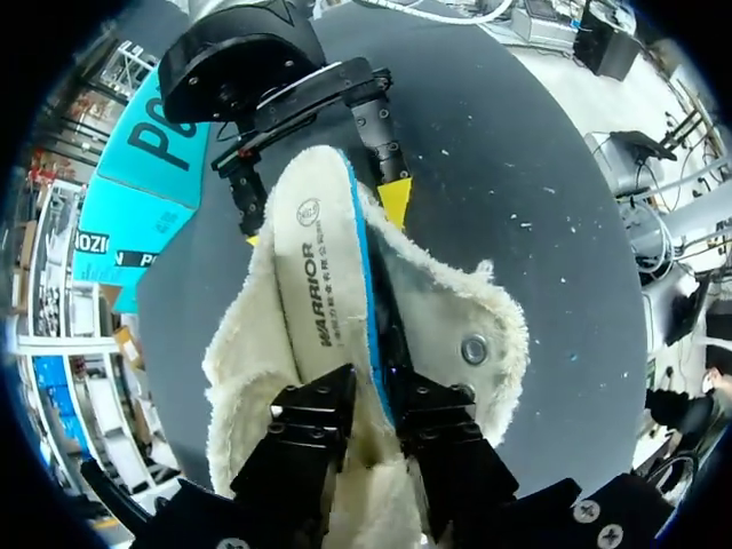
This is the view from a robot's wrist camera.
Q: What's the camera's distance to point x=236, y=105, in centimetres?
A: The depth is 9.8cm.
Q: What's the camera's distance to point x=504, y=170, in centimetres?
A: Roughly 14.0cm from the viewpoint.
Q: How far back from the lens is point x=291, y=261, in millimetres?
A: The camera is 122mm from point x=291, y=261.
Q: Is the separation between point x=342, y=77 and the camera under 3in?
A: nope
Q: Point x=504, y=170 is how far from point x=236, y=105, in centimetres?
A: Straight line: 18.2cm.
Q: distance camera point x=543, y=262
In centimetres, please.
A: Looks like 13.0cm.
